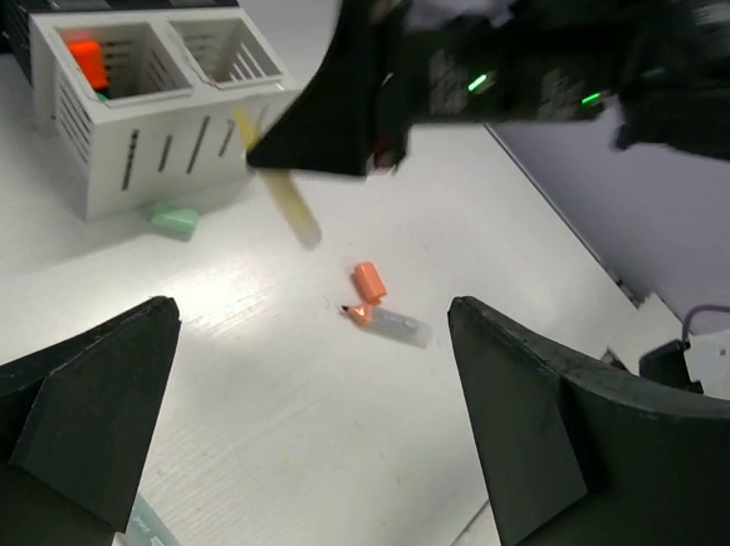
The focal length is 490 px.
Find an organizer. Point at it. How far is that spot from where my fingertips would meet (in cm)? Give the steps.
Where the fingertips would meet: pixel (312, 305), depth ≈ 14.9 cm
Organizer: pixel (156, 143), depth ≈ 39.1 cm
Forward = object depth - fingertip depth = 39.1 - 14.9 = 24.2 cm
Right of the fingertips ≈ -13.4 cm
Down from the fingertips ≈ -10.3 cm
Straight-line distance = √(forward² + right² + down²) = √(24.2² + (-13.4)² + (-10.3)²) = 29.5 cm
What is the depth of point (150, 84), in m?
0.439
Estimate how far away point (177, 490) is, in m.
0.358
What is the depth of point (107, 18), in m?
0.384
